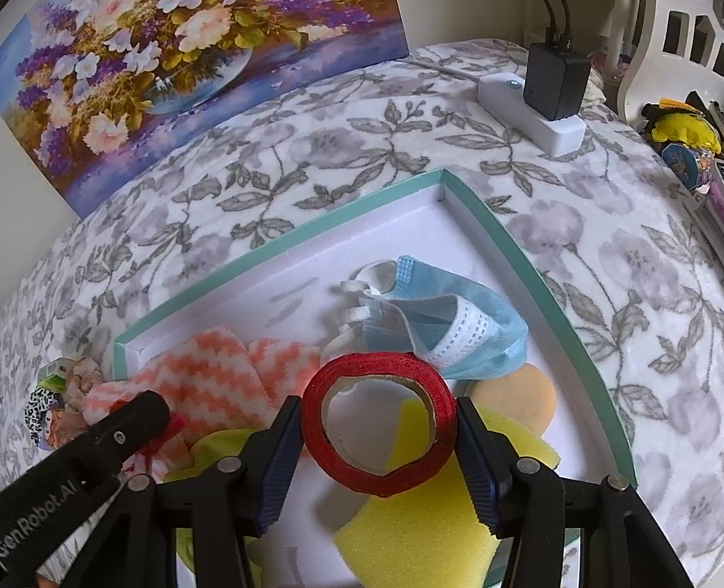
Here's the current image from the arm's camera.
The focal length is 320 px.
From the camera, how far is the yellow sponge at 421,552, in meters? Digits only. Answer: 0.095
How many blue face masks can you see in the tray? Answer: There is one blue face mask.
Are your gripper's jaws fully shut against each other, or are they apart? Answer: They are apart, with a red ring between them.
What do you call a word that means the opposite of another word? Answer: An antonym
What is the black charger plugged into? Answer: A white power strip
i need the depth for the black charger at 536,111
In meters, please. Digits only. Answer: 0.224
